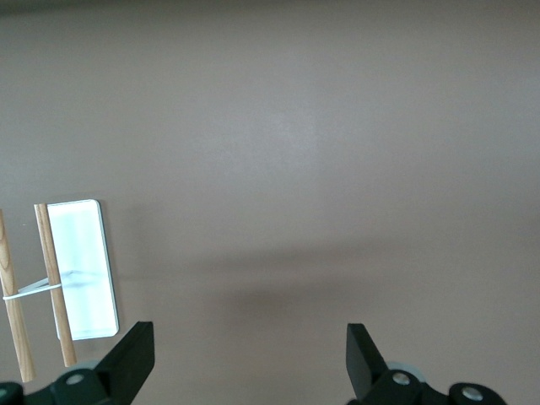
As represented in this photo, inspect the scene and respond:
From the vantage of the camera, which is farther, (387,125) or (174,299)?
(174,299)

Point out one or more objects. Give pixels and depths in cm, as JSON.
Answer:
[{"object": "rack", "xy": [80, 268], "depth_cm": 56.6}]

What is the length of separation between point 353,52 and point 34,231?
61.6 centimetres

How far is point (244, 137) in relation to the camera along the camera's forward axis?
0.536 m

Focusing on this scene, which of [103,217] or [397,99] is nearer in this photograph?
[397,99]

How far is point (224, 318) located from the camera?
0.571 meters

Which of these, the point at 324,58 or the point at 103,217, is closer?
the point at 324,58

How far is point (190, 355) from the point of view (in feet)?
1.906

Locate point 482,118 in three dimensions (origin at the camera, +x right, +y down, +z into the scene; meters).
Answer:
(0.338, -0.141, 0.522)

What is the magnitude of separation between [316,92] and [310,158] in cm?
10.6

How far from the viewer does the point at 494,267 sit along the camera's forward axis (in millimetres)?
548

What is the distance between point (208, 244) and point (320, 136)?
0.259 meters

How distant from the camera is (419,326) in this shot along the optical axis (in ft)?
1.848

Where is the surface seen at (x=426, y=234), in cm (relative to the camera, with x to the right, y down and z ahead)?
(25.8, 4.7, 54.5)

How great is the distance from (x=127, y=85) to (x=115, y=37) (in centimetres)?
7.8

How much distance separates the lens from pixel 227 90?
529mm

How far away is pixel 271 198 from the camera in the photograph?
1.791ft

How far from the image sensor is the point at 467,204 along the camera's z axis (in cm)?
53.8
